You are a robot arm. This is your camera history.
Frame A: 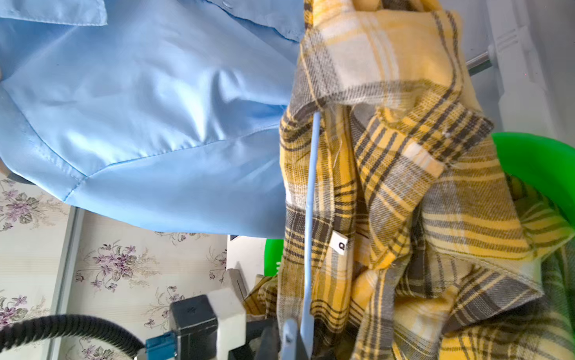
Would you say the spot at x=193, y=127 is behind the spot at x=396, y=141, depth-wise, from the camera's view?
yep
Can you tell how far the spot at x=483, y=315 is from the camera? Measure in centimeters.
19.2 cm
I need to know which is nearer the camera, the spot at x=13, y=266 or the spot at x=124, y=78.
the spot at x=124, y=78
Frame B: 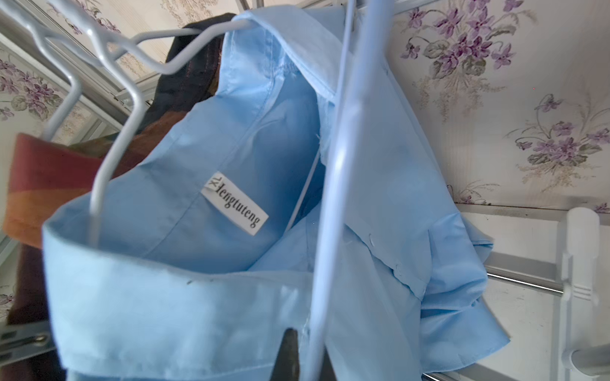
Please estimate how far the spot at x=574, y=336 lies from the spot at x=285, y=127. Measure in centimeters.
41.0 cm
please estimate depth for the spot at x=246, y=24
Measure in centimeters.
14.5 cm
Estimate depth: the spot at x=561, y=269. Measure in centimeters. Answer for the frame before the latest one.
19.3 cm
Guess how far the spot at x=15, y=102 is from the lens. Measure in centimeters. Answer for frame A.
19.8 cm
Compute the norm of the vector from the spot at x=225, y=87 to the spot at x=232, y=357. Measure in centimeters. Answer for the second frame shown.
14.4 cm
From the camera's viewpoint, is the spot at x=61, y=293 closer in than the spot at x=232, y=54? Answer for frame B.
yep
